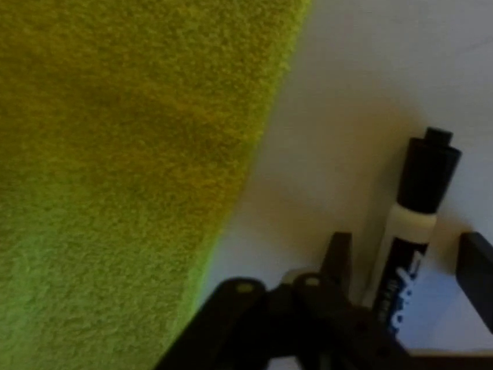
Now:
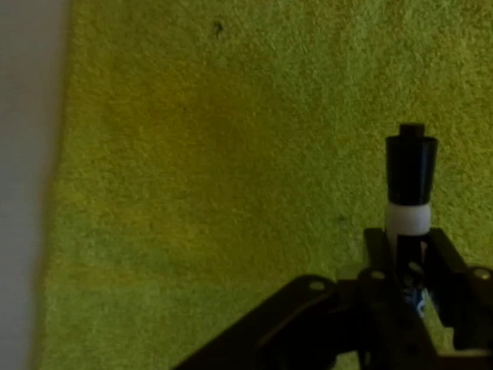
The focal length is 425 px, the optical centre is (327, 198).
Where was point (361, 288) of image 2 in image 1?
on the gripper
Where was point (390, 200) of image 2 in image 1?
moved
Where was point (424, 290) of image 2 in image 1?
on the gripper
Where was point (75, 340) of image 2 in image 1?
out of view
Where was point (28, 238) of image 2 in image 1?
out of view
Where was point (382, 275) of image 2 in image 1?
on the gripper
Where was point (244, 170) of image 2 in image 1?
out of view
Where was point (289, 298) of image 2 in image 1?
on the gripper
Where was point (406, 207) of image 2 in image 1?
moved
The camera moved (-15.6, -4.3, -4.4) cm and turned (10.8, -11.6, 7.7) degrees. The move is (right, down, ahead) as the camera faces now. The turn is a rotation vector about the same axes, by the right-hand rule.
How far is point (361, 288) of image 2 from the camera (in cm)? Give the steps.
In image 1: it moves with the camera, so can't triangulate
Depth: about 12.1 cm
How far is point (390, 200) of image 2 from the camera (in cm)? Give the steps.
In image 1: it moved, so can't triangulate
Depth: about 15.5 cm
